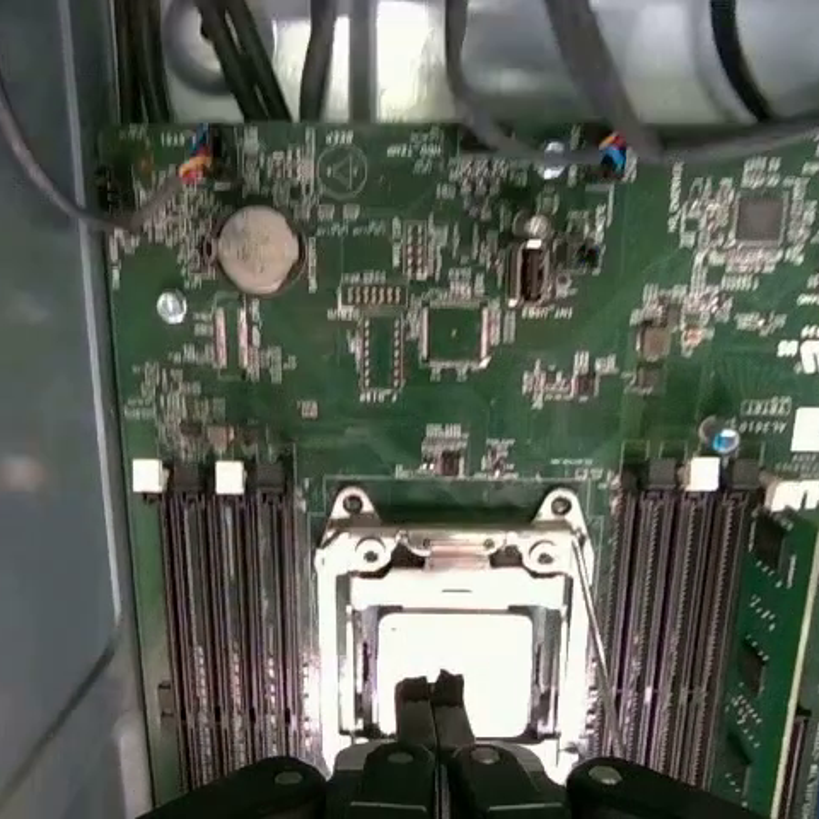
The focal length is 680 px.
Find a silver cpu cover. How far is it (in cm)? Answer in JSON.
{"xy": [476, 601], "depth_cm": 18.0}
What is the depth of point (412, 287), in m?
0.17
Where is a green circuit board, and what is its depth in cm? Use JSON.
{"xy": [424, 367], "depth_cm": 17.4}
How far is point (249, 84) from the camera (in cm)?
16.9
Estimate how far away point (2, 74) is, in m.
0.13
